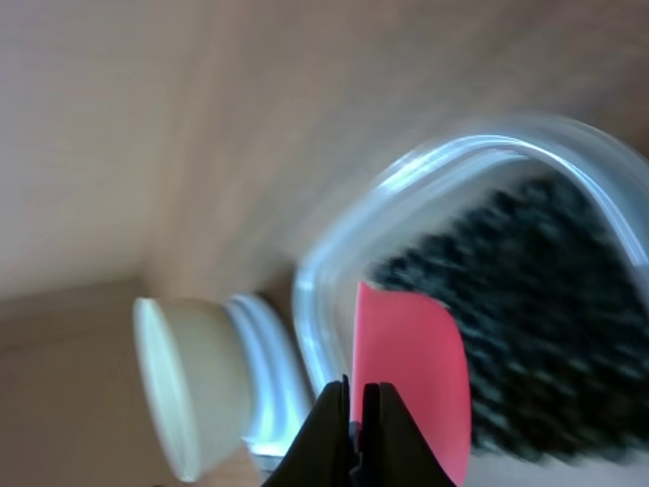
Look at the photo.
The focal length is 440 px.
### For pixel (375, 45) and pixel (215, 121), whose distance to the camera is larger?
pixel (215, 121)

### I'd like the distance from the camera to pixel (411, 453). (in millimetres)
62 mm

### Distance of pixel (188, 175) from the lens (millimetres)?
598 mm

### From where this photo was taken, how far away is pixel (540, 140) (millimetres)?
93 mm

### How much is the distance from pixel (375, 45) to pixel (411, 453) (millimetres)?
229 mm

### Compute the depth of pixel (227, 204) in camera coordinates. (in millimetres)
489 mm

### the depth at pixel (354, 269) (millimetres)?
195 mm

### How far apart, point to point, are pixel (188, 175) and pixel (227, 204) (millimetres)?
141 mm

